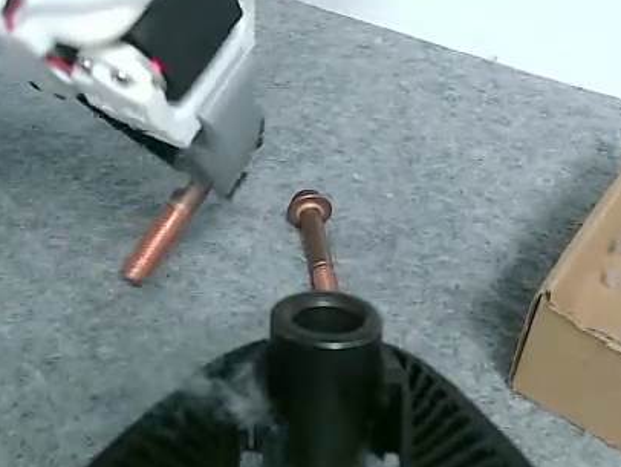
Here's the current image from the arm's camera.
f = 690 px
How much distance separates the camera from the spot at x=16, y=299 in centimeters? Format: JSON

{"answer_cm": 28.7}

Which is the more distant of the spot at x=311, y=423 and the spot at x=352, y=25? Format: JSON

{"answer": "spot at x=352, y=25"}

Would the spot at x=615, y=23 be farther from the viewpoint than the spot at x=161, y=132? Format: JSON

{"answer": true}

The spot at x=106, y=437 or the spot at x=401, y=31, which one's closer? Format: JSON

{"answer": "spot at x=106, y=437"}

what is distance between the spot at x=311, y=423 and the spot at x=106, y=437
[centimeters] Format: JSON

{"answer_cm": 14.6}

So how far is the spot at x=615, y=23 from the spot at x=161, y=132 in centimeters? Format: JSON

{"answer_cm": 35.3}

